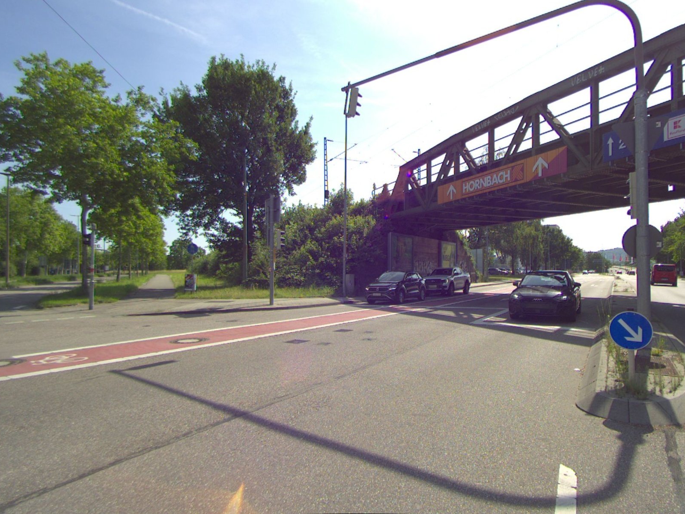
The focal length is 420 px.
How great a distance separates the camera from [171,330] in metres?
10.5

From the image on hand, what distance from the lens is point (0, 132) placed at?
21596 mm

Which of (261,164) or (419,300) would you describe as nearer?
(419,300)

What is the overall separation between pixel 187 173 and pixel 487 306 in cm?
2508

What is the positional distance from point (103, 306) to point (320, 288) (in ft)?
34.6

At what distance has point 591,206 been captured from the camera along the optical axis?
2603cm

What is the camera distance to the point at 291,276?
2556cm

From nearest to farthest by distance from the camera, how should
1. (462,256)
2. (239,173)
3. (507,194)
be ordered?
(507,194), (239,173), (462,256)

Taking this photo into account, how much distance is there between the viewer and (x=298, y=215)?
1486 inches

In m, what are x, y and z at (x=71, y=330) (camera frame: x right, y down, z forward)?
(-6.88, 1.78, 11.02)

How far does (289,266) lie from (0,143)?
1641 cm

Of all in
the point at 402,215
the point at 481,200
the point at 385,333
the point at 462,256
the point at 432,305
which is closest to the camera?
the point at 385,333

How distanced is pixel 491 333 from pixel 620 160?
393 inches

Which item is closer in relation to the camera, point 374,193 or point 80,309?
point 80,309

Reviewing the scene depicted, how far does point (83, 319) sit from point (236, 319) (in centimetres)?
495

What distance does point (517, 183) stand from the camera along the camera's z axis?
1914 centimetres

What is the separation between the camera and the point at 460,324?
1041 centimetres

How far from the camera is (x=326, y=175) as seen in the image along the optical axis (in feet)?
141

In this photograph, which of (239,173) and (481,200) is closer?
(481,200)

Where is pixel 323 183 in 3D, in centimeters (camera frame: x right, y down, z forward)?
(-189, -707, 4280)

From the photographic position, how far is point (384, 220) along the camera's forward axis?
29762 millimetres

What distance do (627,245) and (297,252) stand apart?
72.8 ft

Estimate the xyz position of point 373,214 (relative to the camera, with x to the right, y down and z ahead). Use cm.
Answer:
(229, -291, 3005)
